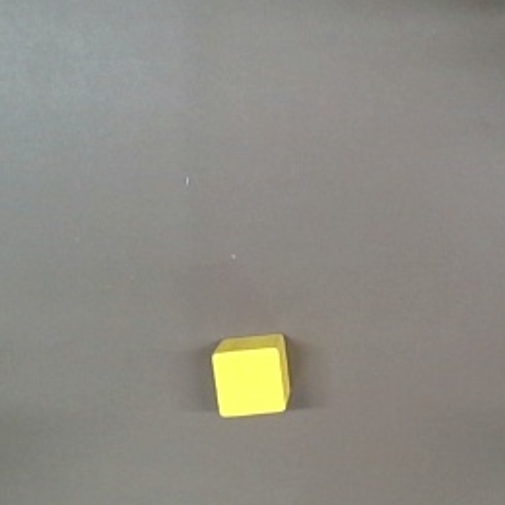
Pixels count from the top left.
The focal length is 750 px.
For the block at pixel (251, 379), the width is 55 millimetres.
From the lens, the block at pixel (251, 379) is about 545 millimetres away.
